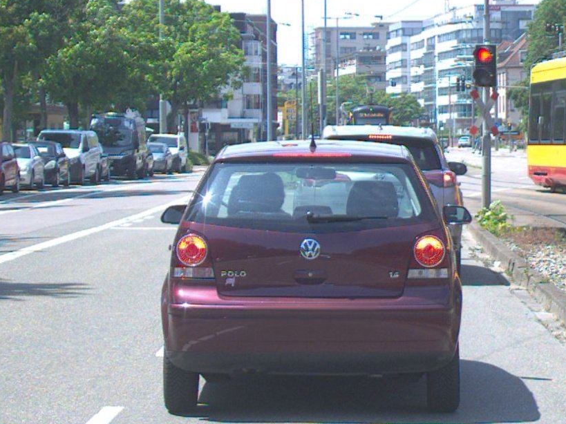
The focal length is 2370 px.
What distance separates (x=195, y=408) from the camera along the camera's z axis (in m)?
12.7

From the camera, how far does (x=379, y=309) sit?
12029 mm

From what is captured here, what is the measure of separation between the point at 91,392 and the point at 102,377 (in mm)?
792

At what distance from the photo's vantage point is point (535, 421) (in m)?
12.6

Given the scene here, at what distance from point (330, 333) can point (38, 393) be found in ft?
8.13

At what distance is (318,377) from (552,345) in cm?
536

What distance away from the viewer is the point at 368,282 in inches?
479

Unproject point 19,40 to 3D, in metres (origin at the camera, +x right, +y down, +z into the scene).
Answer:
(-8.30, -5.37, 74.71)

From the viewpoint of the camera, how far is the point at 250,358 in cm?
1218

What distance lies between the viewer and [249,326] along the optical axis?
1213 centimetres

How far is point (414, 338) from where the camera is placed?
480 inches

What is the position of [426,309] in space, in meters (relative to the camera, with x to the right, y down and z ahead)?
(0.74, 0.50, 12.15)

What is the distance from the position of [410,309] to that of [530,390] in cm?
220

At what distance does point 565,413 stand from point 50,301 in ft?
29.4

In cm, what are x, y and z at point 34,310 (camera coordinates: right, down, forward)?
(-213, 83, 2035)

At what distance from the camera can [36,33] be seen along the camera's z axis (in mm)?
75008

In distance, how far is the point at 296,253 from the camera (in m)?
12.2
